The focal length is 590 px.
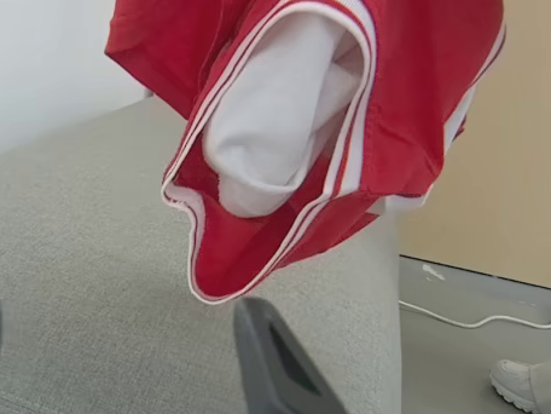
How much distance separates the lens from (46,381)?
368mm

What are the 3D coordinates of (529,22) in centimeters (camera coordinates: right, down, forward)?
(51.7, -37.7, 146.1)

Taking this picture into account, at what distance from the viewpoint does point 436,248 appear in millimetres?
1620

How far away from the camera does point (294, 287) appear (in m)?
0.532

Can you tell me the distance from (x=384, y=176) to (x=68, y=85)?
1.001m

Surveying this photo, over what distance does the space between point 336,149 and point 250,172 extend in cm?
4.1

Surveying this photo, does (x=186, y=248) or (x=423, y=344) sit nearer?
(x=186, y=248)

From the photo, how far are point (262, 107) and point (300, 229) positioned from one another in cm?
6.3

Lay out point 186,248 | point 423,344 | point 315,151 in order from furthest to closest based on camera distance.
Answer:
point 423,344 → point 186,248 → point 315,151

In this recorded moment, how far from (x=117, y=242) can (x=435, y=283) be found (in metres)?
1.107

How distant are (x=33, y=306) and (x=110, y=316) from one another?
61 mm

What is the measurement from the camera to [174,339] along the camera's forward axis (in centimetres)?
42.7

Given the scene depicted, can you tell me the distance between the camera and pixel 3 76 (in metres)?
0.948

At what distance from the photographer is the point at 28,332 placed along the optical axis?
0.396 metres

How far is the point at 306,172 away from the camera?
0.314 metres

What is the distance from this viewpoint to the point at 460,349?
1199 mm

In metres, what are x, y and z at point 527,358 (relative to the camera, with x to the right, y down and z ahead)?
(0.463, 0.289, 1.210)

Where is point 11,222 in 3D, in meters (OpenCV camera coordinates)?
(-0.248, 0.010, 0.531)

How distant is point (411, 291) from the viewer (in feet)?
4.716

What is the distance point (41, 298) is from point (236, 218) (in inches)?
7.87

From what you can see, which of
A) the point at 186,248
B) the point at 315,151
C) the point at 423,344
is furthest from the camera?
the point at 423,344
